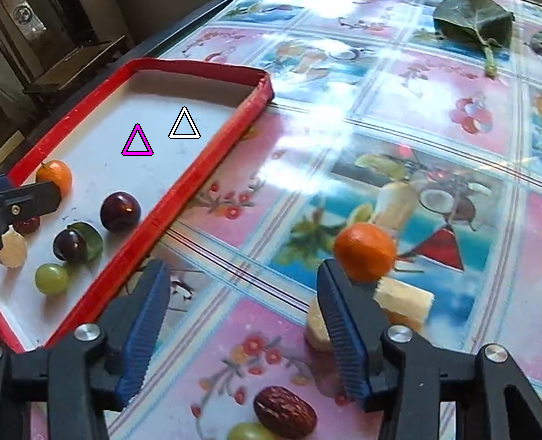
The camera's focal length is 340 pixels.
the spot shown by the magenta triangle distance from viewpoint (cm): 29.7
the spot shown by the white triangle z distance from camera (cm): 29.7
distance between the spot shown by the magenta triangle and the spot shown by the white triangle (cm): 4.8
